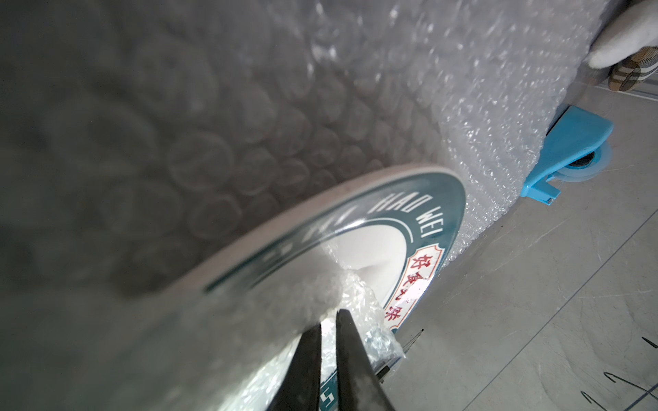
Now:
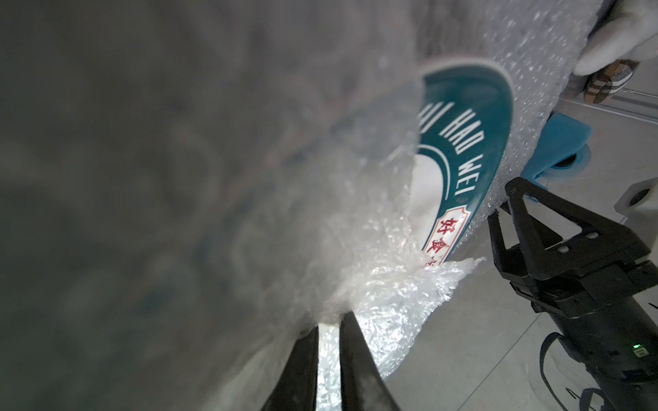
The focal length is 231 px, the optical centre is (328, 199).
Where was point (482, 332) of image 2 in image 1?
[492, 330]
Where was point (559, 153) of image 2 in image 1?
[574, 153]
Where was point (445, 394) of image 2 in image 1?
[454, 391]
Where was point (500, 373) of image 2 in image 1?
[511, 373]
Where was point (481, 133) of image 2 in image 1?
moved
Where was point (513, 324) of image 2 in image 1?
[525, 323]
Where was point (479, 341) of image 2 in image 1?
[490, 339]
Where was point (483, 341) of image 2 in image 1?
[493, 340]
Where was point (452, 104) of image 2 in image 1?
moved
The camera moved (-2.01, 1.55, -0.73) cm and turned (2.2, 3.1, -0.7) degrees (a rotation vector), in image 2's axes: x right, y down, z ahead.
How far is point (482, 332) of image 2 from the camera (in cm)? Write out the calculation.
Same point in image 1: (492, 330)
Lens distortion: small, but non-square pixels can throw off triangulation
Depth by eye ~ 61.3 cm
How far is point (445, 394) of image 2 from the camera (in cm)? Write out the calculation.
Same point in image 1: (454, 391)
Lens distortion: small, but non-square pixels can throw off triangulation
Depth by eye ~ 65.0 cm
